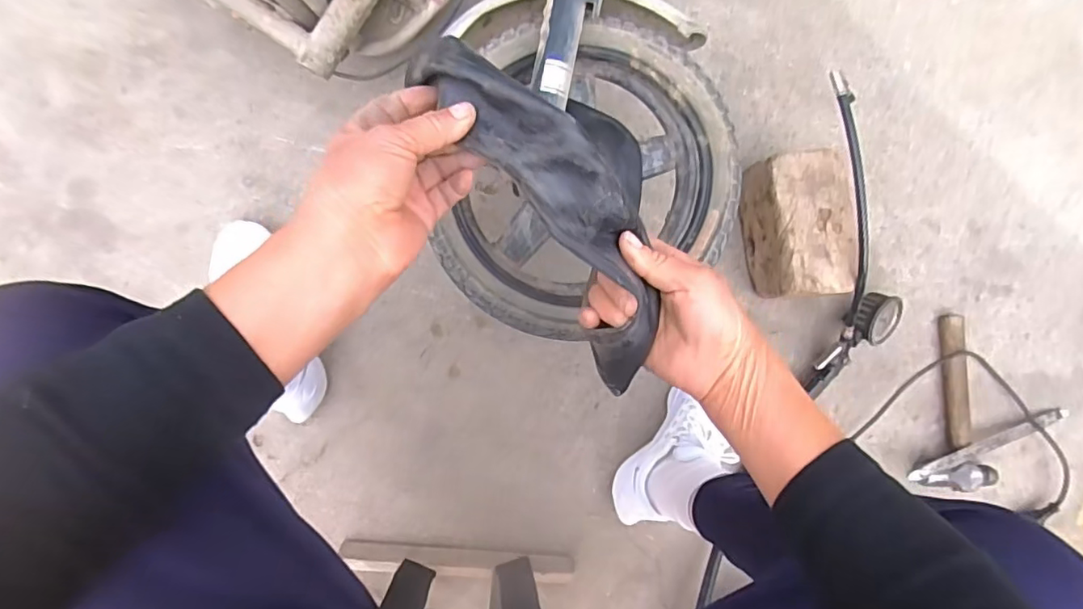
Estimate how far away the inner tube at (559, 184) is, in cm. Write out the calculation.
Edges: (436, 40), (647, 356)
Physical size ≈ 24.5 cm
Apparent size = √((647 - 436)² + (356 - 40)²) = 380 px
Focal length ≈ 560 px
Distance = focal length · physical size / apparent size = 560 · 24.5 / 380 = 36.1 cm
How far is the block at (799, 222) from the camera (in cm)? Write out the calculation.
Edges: (799, 150), (798, 295)
Physical size ≈ 20.1 cm
Apparent size = √((799 - 798)² + (295 - 150)²) = 145 px
Distance = focal length · physical size / apparent size = 560 · 20.1 / 145 = 77.6 cm
